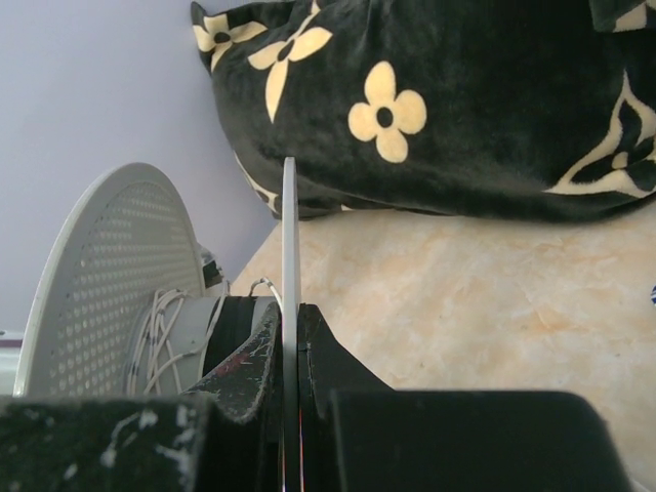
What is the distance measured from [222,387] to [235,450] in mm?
37

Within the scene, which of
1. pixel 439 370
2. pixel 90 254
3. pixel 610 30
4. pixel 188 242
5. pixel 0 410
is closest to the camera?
pixel 0 410

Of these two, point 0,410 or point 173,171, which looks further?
point 173,171

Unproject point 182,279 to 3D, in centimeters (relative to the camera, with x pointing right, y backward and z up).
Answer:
(-7.3, -21.8, -1.7)

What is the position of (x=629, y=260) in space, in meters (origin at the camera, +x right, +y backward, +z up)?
(0.295, -0.441, -0.015)

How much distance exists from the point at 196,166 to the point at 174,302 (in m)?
0.690

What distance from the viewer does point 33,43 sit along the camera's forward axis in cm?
63.9

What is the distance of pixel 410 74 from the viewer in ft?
1.475

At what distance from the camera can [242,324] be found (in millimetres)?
173

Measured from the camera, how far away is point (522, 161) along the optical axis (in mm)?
424

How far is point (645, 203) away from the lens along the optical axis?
457 millimetres

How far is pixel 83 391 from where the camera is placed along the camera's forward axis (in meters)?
0.127

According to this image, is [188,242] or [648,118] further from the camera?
[648,118]

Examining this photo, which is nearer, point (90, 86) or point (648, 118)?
point (648, 118)

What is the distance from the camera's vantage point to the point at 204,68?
0.776 m

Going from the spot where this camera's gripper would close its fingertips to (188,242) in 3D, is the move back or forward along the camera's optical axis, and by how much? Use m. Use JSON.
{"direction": "forward", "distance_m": 0.078}

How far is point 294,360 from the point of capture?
0.096 meters

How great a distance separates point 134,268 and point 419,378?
424mm

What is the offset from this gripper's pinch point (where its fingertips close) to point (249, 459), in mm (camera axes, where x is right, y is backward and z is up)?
(1, 99, -3)

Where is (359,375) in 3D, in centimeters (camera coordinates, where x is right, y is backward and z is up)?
(0.6, -8.5, -2.5)

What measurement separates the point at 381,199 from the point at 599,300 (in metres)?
0.264

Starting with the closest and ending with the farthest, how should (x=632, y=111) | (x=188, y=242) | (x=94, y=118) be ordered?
(x=188, y=242), (x=632, y=111), (x=94, y=118)

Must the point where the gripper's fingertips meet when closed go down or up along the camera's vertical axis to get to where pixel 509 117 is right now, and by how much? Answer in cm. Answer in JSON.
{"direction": "up", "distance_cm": 13.9}

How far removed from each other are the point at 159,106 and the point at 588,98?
2.119ft

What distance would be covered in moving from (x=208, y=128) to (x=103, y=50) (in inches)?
8.20

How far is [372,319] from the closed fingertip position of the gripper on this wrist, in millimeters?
479

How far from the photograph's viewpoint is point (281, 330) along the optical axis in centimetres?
11.4
